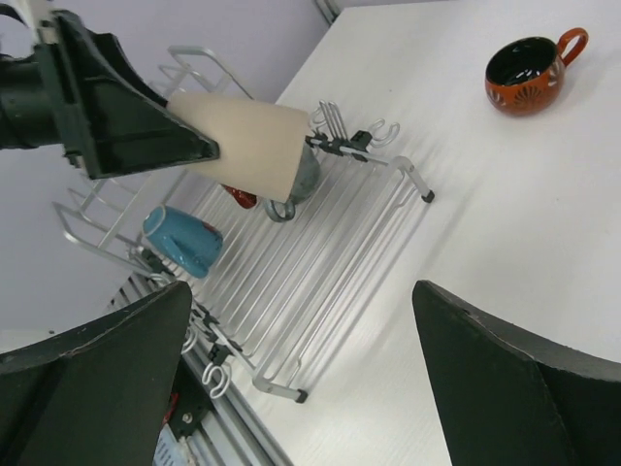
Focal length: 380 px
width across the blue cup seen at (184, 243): 7.7 cm
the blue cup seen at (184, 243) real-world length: 11.8 cm
